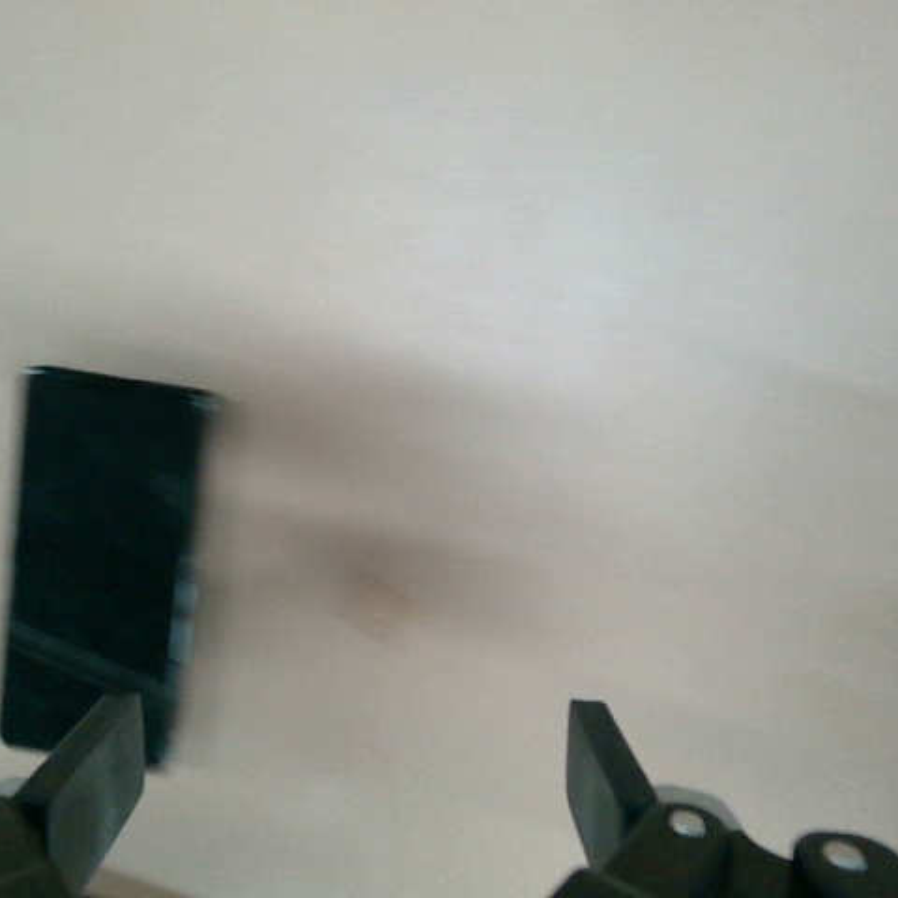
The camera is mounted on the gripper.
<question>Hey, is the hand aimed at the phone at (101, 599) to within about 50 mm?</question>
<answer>No.</answer>
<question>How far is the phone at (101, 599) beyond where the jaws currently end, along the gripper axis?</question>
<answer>11.2 cm.</answer>
